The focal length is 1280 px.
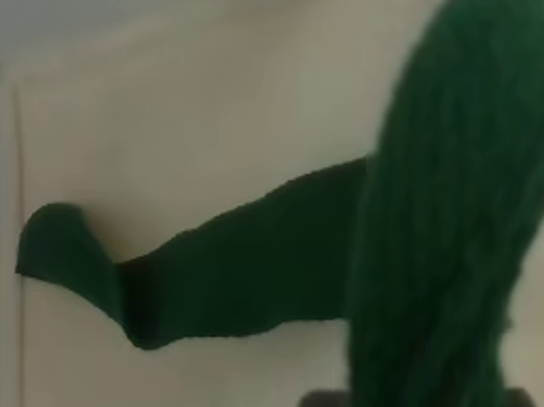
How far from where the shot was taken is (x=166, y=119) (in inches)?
17.64

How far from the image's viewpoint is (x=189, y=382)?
42.7 centimetres

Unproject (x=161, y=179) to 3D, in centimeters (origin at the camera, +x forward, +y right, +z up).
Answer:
(44.2, -3.7, 0.8)

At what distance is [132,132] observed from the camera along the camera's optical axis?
45.2 cm

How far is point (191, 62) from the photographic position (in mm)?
453

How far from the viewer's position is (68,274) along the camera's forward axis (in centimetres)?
44.2

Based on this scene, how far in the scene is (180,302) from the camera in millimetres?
417

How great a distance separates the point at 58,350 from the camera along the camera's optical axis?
0.447 meters

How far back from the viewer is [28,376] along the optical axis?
0.449m

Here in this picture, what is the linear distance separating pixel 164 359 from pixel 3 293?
0.065m

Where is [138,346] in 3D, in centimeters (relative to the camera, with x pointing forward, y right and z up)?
(43.1, -4.4, -4.7)

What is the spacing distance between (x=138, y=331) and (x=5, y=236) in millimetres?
65

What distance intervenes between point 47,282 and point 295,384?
0.099 m

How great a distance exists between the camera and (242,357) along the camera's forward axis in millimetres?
422

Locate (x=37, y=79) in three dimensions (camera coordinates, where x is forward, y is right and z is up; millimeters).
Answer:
(468, -84, 44)
